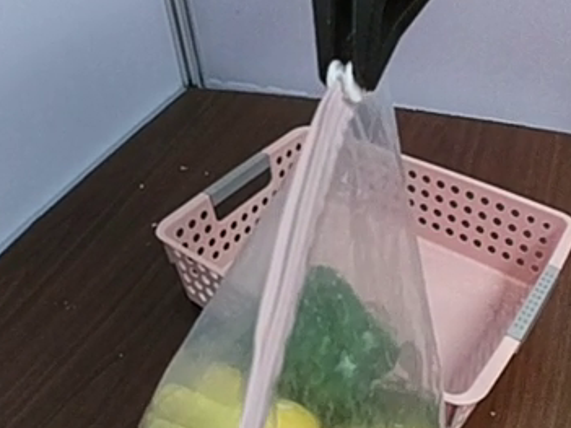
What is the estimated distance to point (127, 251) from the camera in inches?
22.19

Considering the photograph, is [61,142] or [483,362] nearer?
[483,362]

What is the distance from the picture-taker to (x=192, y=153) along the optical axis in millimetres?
713

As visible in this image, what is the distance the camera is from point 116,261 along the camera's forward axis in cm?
55.4

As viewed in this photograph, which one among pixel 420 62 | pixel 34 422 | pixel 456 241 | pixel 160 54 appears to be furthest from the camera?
pixel 160 54

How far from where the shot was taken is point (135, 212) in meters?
0.619

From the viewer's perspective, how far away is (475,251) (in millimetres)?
491

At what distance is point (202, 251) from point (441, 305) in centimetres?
21.9

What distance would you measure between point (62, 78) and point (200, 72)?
0.298 m

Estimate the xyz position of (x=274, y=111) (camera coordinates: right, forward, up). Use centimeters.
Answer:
(-1.6, 77.9, 14.7)

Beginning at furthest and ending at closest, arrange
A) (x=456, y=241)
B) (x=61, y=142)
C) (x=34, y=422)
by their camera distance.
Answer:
1. (x=61, y=142)
2. (x=456, y=241)
3. (x=34, y=422)

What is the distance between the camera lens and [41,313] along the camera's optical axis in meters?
0.501

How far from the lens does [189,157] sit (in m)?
0.705

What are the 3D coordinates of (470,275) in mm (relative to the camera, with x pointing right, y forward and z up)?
(170, 482, -56)

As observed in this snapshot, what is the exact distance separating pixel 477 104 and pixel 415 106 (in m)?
0.093

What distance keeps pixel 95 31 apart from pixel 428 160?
476mm

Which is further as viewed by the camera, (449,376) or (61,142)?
(61,142)

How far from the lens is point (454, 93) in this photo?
75.8 centimetres

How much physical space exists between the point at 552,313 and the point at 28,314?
0.496 metres

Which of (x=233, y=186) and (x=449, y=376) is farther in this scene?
(x=233, y=186)

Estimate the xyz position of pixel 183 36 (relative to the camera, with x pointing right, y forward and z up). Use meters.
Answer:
(-0.167, 0.866, 0.296)

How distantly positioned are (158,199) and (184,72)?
0.347m

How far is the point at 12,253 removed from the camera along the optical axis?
0.583 meters
